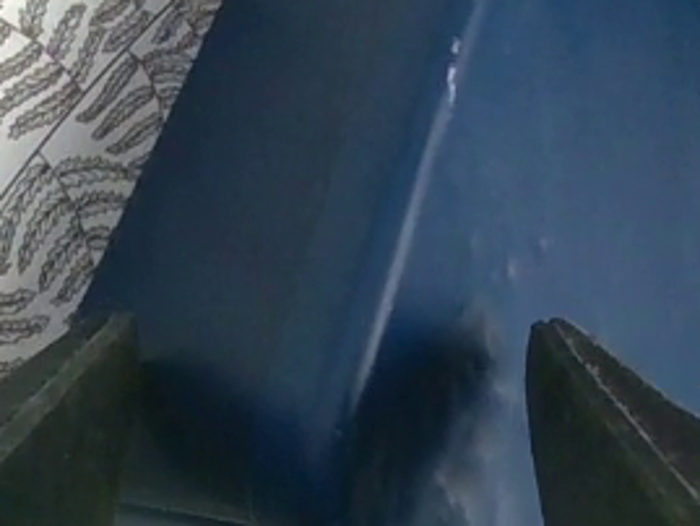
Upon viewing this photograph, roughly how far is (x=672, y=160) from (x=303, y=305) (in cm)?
8.4

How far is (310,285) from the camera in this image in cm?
14.2

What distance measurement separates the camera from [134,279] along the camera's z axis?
0.545ft

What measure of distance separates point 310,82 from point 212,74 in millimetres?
26

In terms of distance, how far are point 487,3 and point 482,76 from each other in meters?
0.011

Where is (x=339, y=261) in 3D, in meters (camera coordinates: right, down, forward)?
(-0.001, 0.000, 0.141)

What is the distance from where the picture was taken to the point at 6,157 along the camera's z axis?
164 mm

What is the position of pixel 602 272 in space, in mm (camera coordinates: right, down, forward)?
(40, 1, 176)

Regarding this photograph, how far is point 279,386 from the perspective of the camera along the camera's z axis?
0.446ft

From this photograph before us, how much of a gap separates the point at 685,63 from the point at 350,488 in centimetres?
10.9

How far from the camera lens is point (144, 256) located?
16.8cm

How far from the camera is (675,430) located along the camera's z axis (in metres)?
0.103

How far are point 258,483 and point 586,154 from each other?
0.248ft

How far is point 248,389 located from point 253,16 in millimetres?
73

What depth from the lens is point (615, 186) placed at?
0.180 m

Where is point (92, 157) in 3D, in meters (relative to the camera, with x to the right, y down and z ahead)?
(-0.041, -0.017, 0.176)

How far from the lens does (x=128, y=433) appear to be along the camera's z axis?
0.144m

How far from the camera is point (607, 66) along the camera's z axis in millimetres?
179
